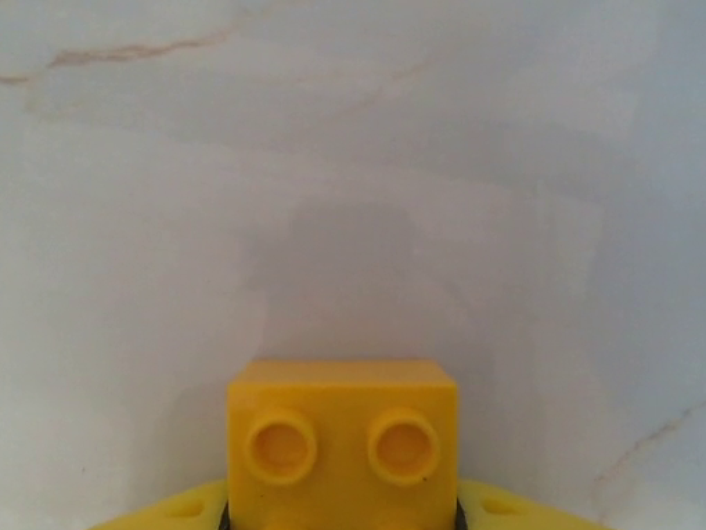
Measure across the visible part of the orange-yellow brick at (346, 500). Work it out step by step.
Actual size ~ 3.0 cm
Opposite edges: (229, 500), (456, 500)
Size in the image = 456 - 229 = 227 px
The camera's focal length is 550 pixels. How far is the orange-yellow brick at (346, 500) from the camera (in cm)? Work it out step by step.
Distance = focal length * actual size / size in the image = 550 * 3.0 / 227 = 7.3 cm
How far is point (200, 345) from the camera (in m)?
0.090
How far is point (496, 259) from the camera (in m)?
0.090
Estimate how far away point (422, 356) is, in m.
0.091
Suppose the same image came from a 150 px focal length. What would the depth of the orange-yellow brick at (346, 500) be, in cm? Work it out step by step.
Distance = focal length * actual size / size in the image = 150 * 3.0 / 227 = 2.0 cm
